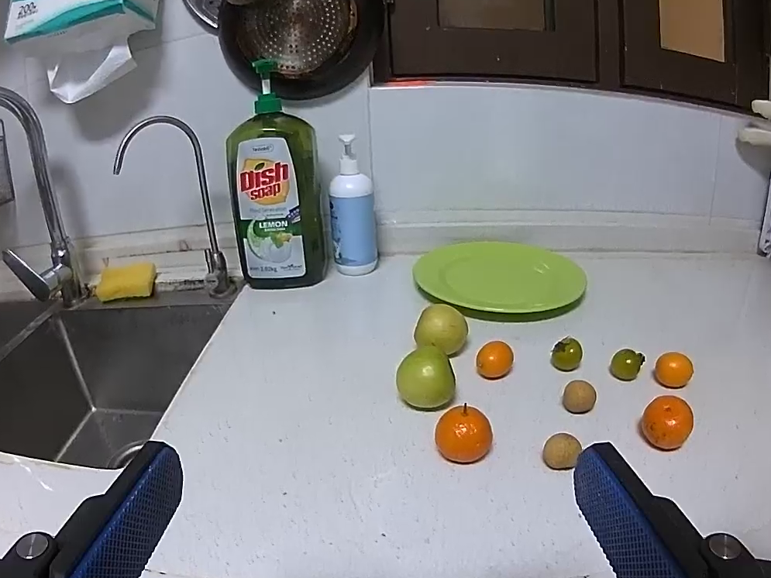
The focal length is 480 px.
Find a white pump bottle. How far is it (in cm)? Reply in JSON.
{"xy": [353, 215], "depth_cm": 60.5}
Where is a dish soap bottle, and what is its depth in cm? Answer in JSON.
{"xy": [276, 203], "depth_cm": 56.3}
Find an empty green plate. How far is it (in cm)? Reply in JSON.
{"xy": [500, 280], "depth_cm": 59.6}
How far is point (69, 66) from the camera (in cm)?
52.6
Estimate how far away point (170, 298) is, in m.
0.651
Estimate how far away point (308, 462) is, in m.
0.334
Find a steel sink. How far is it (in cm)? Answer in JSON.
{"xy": [20, 373], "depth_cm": 55.0}
